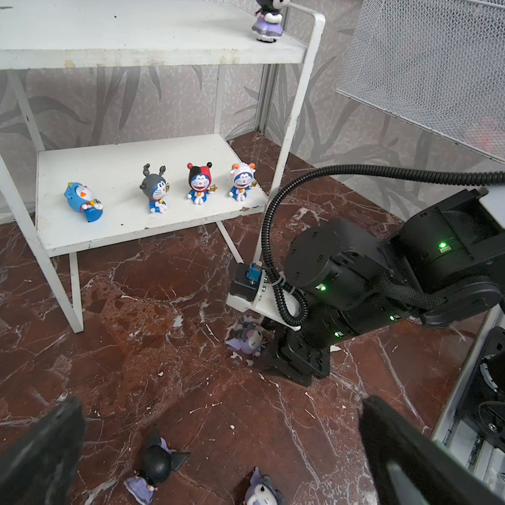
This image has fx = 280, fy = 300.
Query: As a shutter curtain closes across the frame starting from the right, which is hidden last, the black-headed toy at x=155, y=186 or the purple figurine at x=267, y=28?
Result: the black-headed toy
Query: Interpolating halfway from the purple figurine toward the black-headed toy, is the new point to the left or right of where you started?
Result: left
